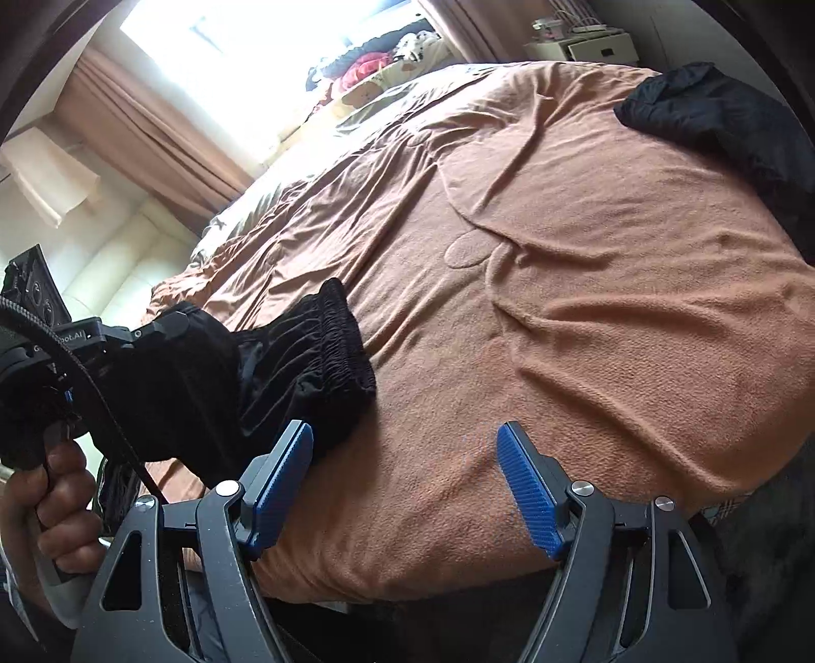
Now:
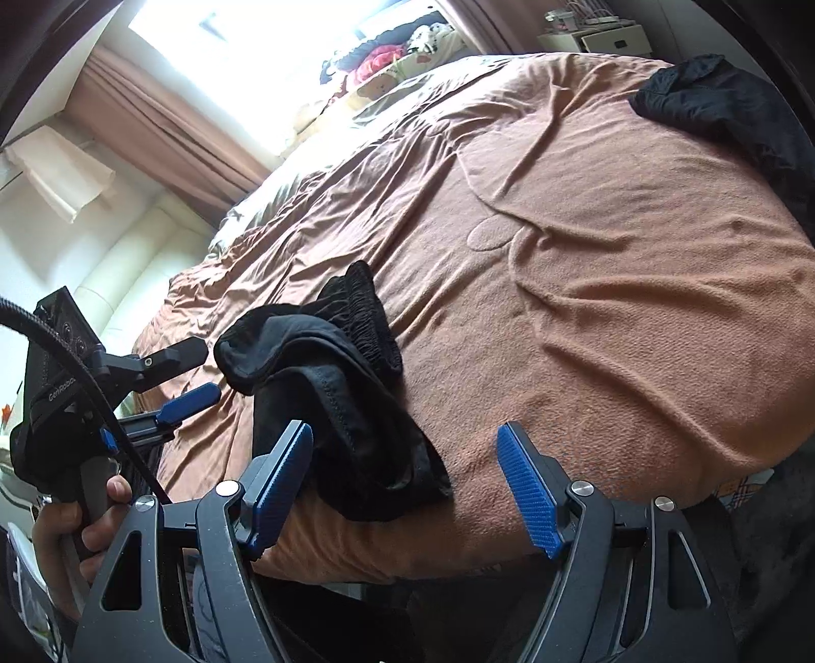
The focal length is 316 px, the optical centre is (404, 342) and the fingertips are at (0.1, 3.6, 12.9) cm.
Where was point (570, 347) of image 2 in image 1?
[548, 372]
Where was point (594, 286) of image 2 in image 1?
[574, 306]
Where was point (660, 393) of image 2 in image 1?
[641, 421]
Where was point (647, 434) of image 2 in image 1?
[626, 463]
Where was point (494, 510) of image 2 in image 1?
[468, 539]
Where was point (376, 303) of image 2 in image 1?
[349, 322]
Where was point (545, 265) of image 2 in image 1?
[523, 284]
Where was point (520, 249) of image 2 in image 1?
[498, 267]
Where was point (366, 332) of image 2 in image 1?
[336, 352]
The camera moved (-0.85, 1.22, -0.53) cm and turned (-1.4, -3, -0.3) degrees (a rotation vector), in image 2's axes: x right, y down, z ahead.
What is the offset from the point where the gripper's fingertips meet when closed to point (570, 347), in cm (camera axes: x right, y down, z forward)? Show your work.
In image 1: (548, 372)
Lens distortion: too large to triangulate
Depth: about 19.4 cm
Right of the camera: about 11.3 cm
Down from the camera: about 0.3 cm
Offset = (right, down, depth) - fingertips = (11.3, 0.3, 19.4) - (0.1, 3.6, 12.9) = (11.2, -3.3, 6.5) cm
Would the fingertips close on that exact spot? no
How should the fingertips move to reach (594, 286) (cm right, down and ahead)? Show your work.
In image 1: (574, 306)
Lens distortion: too large to triangulate
Depth: about 20.8 cm
Right of the camera: about 14.5 cm
Down from the camera: about -4.3 cm
Offset = (right, down, depth) - fingertips = (14.5, -4.3, 20.8) - (0.1, 3.6, 12.9) = (14.4, -7.9, 7.9) cm
Would the fingertips close on that exact spot? no
